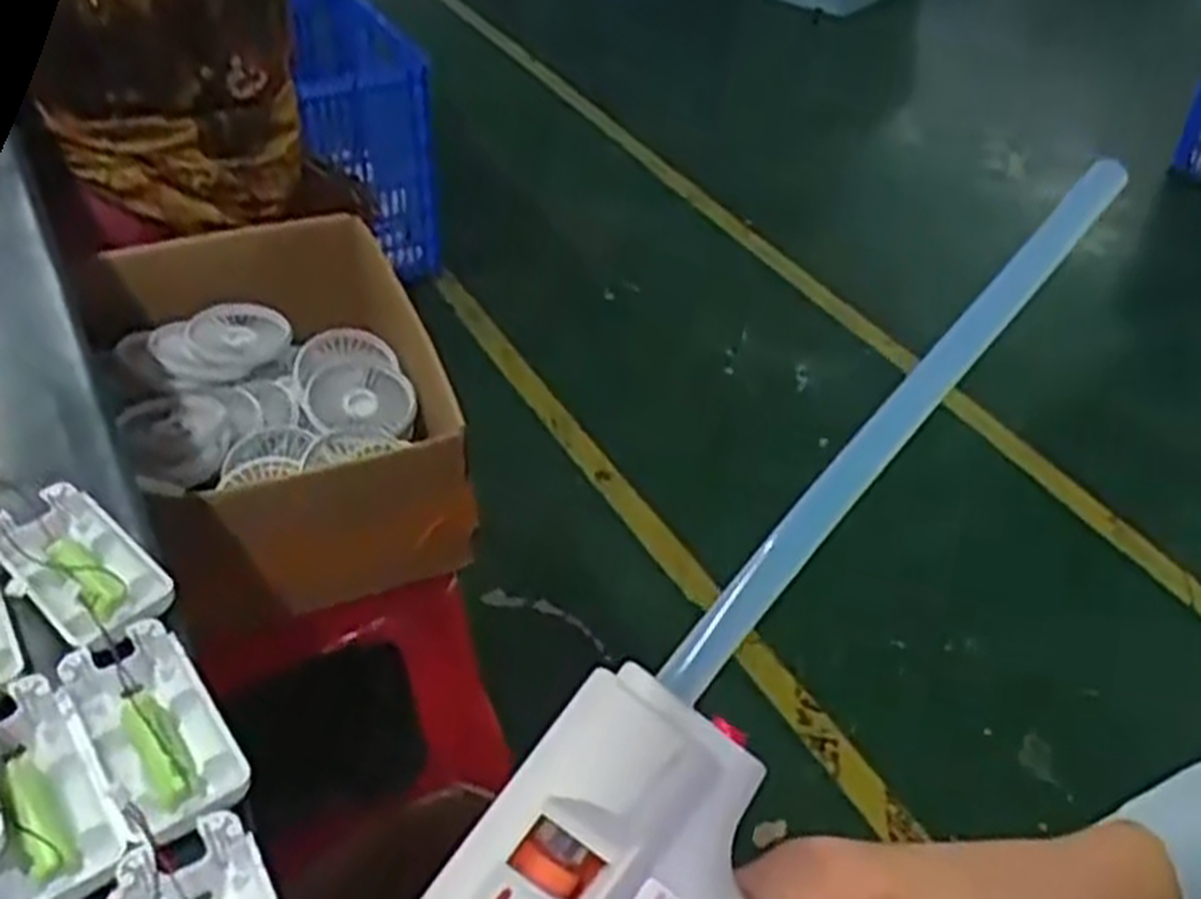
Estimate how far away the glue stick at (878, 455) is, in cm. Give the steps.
Opposite edges: (1115, 159), (671, 693)
Physical size ≈ 18.9 cm
Size in pixels = sqrt((1115 - 671)^2 + (693 - 159)^2) = 694 px
Focal length ≈ 1080 px
Depth = focal length * physical size / size in pixels = 1080 * 18.9 / 694 = 29.4 cm
